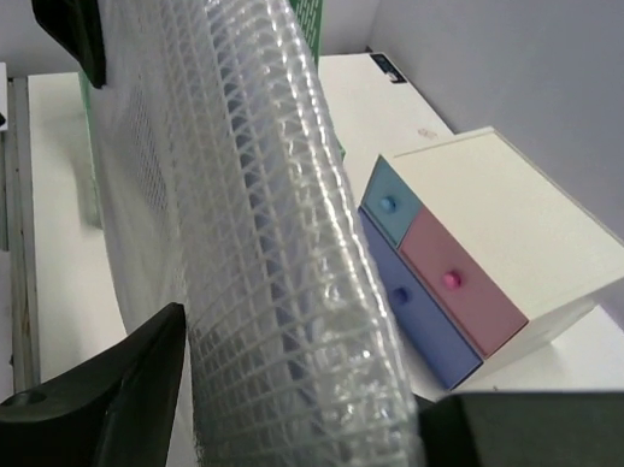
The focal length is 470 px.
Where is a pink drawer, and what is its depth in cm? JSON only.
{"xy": [477, 305], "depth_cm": 45.2}
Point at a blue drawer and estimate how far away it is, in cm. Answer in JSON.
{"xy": [392, 205], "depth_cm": 52.5}
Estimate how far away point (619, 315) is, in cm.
62.3
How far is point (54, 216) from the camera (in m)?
0.62
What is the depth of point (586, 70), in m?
0.61
